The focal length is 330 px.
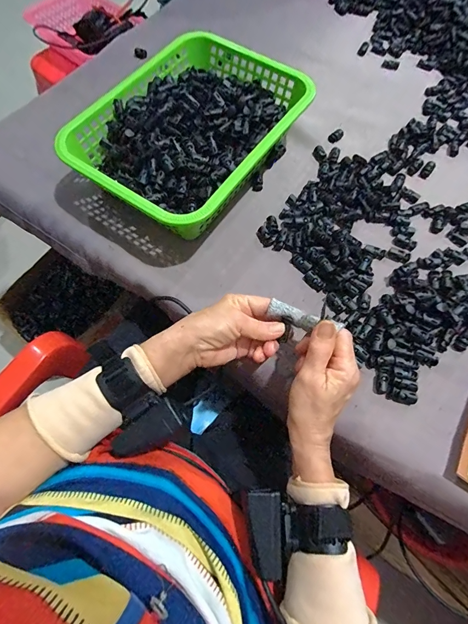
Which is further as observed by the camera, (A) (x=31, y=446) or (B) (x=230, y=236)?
(B) (x=230, y=236)

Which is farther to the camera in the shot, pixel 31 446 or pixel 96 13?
pixel 96 13

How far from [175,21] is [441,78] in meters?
0.483

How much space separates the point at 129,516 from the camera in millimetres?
270

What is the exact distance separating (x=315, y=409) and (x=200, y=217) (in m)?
0.227

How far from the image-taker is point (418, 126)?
50.8 cm

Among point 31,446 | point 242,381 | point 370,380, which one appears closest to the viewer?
point 31,446

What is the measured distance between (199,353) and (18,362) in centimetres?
21.7

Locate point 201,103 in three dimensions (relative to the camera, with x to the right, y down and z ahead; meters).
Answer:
(-0.042, -0.274, 0.440)

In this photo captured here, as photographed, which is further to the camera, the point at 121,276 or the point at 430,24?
the point at 430,24

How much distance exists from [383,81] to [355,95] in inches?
2.32

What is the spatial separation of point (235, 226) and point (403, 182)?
0.827 feet

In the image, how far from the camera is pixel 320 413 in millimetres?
300

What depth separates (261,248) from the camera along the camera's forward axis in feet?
1.428

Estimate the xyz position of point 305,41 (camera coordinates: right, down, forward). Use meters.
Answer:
(0.132, -0.499, 0.616)

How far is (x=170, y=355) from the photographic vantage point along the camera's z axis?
32.0 cm

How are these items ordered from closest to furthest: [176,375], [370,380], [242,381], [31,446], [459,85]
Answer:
[31,446], [176,375], [370,380], [242,381], [459,85]

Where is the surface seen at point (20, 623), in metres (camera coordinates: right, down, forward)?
(-0.104, 0.152, 0.163)

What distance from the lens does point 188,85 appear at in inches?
17.70

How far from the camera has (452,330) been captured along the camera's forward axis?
38.9cm

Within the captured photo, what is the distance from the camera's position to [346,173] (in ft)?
1.553

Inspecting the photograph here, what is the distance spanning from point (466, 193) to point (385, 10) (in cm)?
42.7

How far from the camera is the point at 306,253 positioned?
421mm
